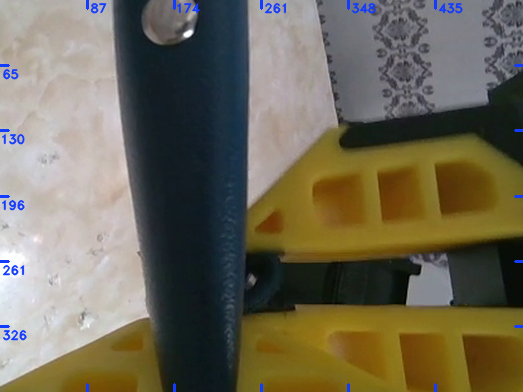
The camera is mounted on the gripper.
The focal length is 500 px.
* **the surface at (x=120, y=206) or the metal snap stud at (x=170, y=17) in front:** The metal snap stud at (x=170, y=17).
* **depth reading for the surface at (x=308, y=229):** 10.2 cm.
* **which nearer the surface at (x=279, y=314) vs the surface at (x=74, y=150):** The surface at (x=279, y=314).
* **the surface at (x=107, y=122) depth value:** 33.7 cm.
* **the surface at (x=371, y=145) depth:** 10.3 cm.
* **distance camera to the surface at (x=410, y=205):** 10.3 cm.
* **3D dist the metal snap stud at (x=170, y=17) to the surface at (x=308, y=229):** 5.7 cm.
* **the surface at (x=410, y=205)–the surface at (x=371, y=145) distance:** 1.4 cm.
